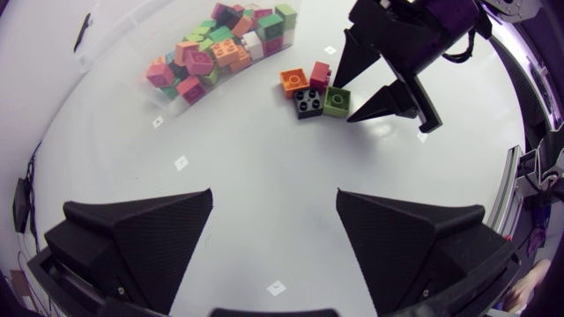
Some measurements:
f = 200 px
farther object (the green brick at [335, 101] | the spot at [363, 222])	The green brick at [335, 101].
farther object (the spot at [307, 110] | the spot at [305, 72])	The spot at [305, 72].
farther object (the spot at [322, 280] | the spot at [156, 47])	The spot at [322, 280].
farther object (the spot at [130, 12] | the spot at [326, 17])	The spot at [326, 17].
